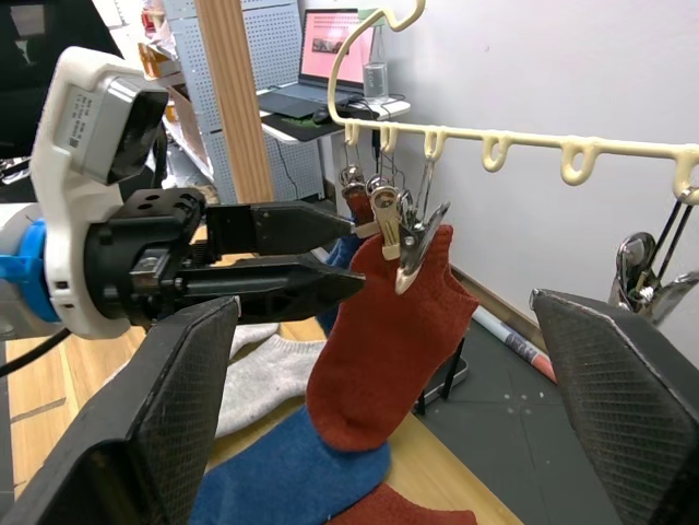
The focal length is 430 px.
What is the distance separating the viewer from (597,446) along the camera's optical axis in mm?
80

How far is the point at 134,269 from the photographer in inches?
6.35

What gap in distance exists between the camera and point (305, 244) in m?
0.224

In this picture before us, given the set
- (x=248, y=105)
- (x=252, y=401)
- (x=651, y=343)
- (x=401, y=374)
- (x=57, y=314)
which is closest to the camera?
(x=651, y=343)

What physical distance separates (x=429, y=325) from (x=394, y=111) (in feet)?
3.327

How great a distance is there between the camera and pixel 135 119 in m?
0.156

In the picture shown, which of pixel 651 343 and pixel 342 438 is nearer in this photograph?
pixel 651 343

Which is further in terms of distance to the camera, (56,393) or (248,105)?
(248,105)

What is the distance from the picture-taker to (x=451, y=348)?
294 millimetres

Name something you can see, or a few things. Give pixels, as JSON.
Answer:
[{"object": "rust red sock", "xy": [389, 328]}]

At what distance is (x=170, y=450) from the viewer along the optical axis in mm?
67

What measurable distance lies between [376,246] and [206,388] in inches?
6.27

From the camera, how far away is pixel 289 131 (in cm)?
112.1

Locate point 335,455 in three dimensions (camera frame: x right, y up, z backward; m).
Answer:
(-0.011, -0.151, -0.336)

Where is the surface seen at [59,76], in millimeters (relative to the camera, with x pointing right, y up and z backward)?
(-100, 64, -145)

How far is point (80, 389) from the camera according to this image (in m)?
0.414

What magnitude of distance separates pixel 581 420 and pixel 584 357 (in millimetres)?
13

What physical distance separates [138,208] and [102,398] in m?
0.143
